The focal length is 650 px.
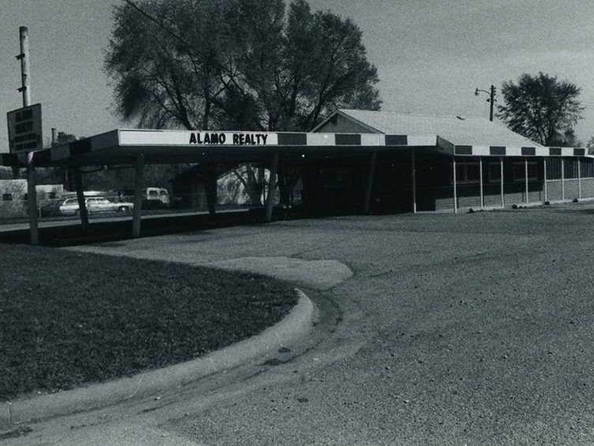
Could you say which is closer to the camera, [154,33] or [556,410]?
[556,410]

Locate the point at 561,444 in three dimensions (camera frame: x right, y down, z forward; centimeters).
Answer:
(156, 131, 386)

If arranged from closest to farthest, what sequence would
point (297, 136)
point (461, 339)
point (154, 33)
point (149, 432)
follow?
point (149, 432), point (461, 339), point (297, 136), point (154, 33)

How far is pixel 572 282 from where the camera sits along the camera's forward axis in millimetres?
8872

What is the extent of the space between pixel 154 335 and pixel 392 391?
101 inches

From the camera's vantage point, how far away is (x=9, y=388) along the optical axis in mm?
4844

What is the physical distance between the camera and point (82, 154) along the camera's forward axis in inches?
743

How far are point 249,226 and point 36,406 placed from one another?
56.9 ft

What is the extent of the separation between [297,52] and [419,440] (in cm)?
4236

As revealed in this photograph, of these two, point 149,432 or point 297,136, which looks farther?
point 297,136

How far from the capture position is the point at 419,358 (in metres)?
5.76

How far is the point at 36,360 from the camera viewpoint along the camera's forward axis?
17.9ft

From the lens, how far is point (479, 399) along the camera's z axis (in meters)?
4.64

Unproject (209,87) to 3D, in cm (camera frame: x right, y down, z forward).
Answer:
(-561, -870, 4212)

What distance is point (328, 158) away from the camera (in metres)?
30.8

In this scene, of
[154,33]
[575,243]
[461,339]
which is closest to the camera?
[461,339]

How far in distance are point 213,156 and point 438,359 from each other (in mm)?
20891

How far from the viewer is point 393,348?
6129 mm

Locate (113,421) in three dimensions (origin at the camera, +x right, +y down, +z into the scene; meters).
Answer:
(-1.28, 1.39, 4.58)

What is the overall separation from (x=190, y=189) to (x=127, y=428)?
2129 inches

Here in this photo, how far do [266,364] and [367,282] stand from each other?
4.28 m

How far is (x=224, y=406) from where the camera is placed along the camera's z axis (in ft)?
15.6
